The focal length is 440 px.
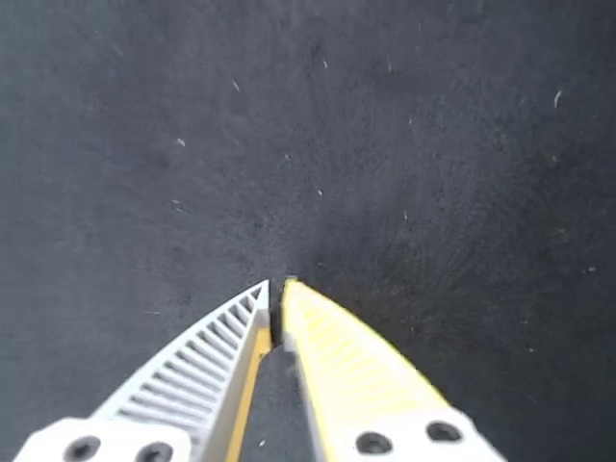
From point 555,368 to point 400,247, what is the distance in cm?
5.4

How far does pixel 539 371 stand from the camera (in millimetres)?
123

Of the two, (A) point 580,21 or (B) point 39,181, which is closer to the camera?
(A) point 580,21

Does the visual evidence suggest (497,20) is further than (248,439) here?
No

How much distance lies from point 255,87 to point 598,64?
9.2 cm

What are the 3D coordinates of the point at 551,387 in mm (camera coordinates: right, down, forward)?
(71, 46, 123)

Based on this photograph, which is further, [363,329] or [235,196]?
[235,196]

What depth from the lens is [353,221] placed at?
4.98 inches

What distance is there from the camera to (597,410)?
122 millimetres

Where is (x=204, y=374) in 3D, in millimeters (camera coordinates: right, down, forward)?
(-19, 30, 88)

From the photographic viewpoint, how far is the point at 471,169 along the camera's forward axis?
12.1 centimetres

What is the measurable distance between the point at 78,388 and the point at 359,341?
0.101 m

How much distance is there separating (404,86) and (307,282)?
62 millimetres

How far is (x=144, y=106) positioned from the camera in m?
0.132

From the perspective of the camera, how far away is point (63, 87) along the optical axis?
0.443 ft

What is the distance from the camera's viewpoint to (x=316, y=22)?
0.123m

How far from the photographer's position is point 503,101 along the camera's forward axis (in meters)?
0.118

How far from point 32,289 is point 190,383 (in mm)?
88

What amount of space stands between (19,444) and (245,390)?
106mm

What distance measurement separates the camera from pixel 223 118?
12.9cm

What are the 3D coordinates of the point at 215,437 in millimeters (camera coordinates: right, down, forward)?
(-14, 37, 77)
